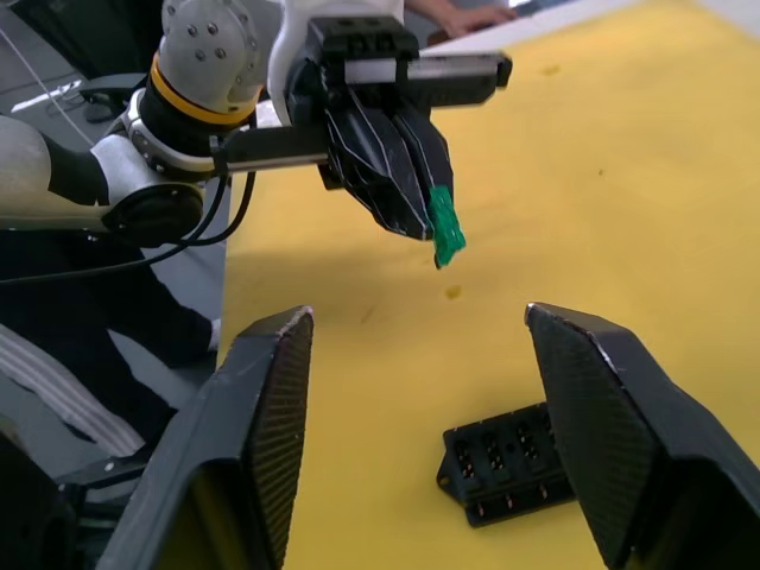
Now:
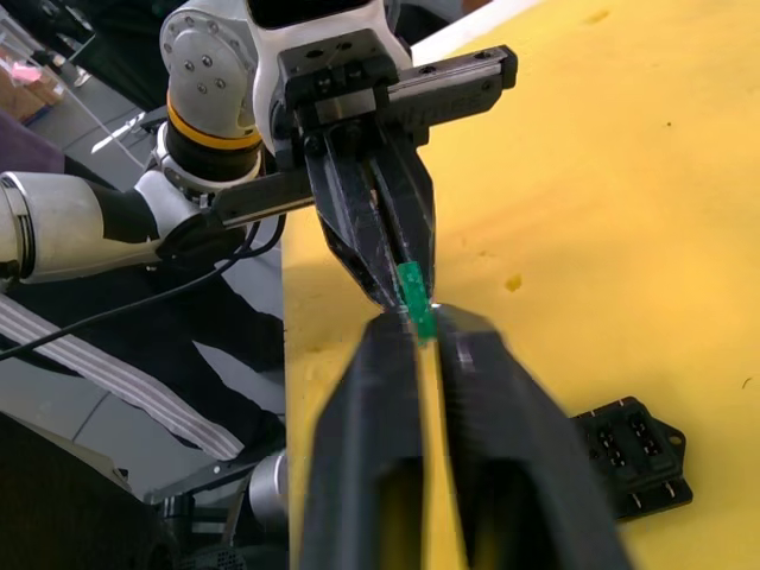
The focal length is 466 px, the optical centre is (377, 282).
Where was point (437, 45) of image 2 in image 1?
hidden
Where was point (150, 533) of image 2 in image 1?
[49, 506]
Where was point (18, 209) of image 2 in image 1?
out of view
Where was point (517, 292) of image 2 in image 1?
[454, 301]
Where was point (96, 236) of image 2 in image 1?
[40, 187]
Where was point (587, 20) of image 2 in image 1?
[540, 72]
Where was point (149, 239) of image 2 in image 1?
[97, 203]
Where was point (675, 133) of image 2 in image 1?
[604, 181]
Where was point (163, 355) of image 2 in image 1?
[69, 336]
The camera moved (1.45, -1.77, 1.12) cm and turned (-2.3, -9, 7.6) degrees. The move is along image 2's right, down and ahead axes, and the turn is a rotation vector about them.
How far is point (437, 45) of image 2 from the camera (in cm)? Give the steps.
In image 1: hidden, so can't triangulate
Estimated depth ≈ 55.9 cm
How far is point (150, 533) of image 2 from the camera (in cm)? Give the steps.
In image 1: (49, 506)
Lens distortion: small
Corrected for the turn = (49, 506) rotated by (2.3, 9, -7.6) degrees = (180, 498)
Disparity in y = 498 - 533 = -35 px
Pixels from centre = 498 - 282 = 216 px
Depth = (focal length × move down - pixels from centre × move ahead) / disparity = (466 × (-1.77) - 216 × 1.12) / (-35) = (-824.82 - 241.92) / (-35) = -1066.74 / (-35) = 30.5 cm
